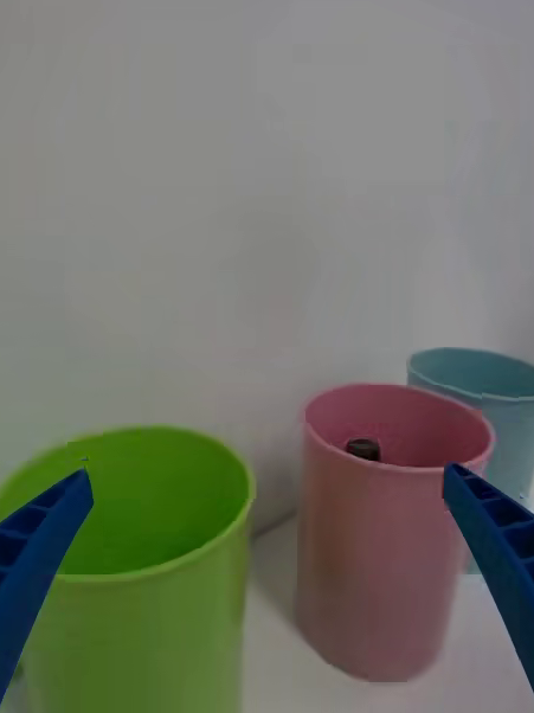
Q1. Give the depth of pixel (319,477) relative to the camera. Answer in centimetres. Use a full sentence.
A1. The camera is separated from pixel (319,477) by 38.0 centimetres.

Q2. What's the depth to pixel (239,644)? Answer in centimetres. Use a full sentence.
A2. The range from the camera to pixel (239,644) is 32.8 centimetres.

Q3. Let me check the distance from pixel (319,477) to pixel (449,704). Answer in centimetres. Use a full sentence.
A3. The segment joining pixel (319,477) and pixel (449,704) has a length of 22.8 centimetres.

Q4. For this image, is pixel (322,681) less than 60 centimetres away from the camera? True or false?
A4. True.

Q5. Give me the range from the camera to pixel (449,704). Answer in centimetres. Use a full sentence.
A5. Along the camera's viewing axis, pixel (449,704) is 39.6 centimetres out.

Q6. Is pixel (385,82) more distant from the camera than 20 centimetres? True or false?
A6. True.

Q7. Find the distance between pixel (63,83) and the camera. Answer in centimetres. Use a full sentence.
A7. The z-distance from the camera to pixel (63,83) is 31.0 centimetres.

